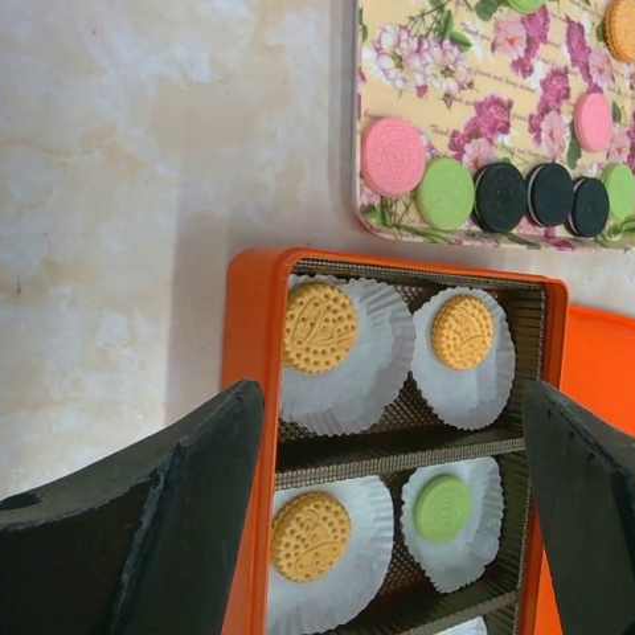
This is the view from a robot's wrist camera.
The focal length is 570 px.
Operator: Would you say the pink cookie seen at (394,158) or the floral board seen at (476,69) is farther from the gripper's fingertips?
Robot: the floral board
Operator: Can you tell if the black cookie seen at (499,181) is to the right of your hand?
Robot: yes
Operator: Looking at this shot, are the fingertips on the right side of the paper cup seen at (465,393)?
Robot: no
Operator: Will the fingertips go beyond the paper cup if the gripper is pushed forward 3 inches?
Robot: no
